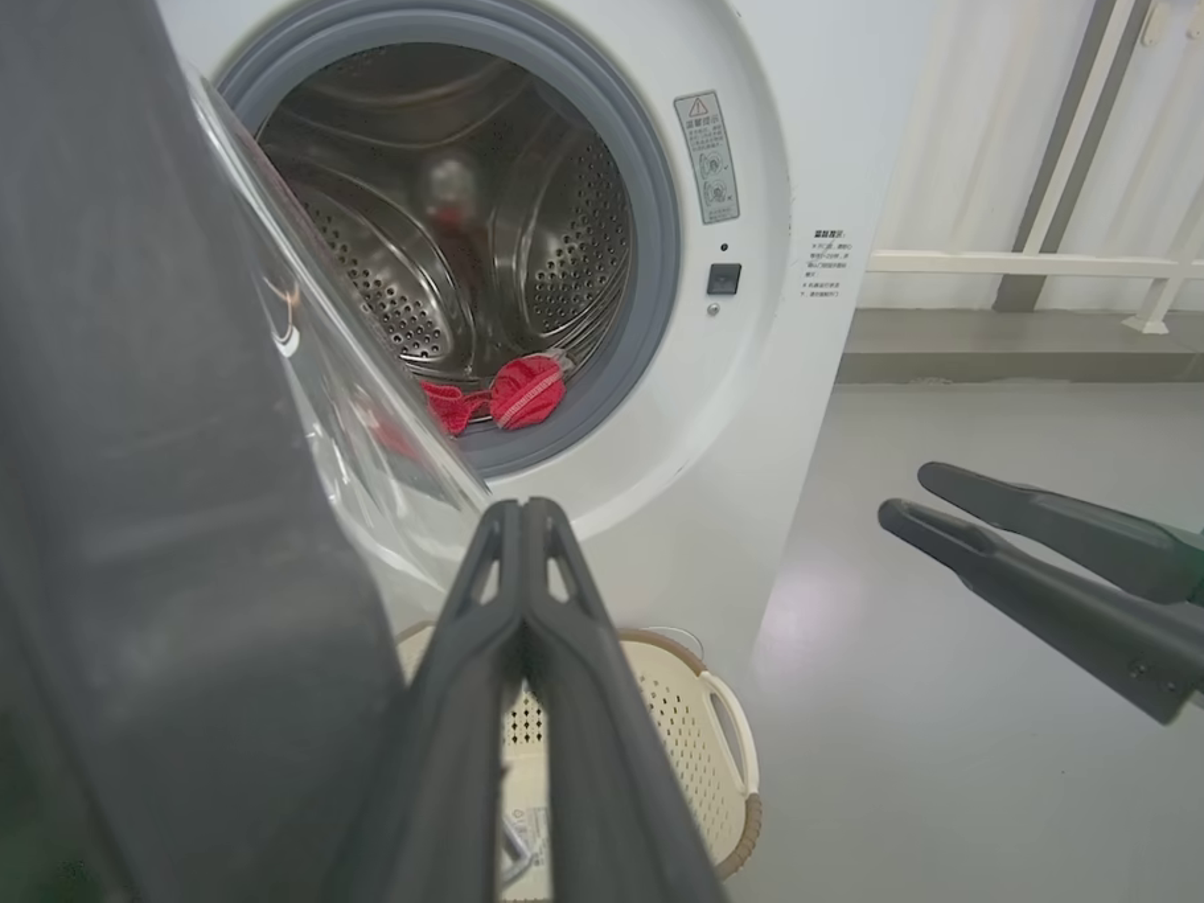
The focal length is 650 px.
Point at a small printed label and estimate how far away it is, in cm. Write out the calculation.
Position in the image: (695, 107)
Opposite edges: (694, 94), (725, 220)
Apparent size = sqrt((725 - 694)^2 + (220 - 94)^2) = 130 px
Actual size: about 7.8 cm
Distance from the camera = focal length * actual size / apparent size = 650 * 7.8 / 130 = 39.0 cm
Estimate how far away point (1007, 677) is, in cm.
78.5
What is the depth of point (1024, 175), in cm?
126.4
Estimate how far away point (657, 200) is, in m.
0.415
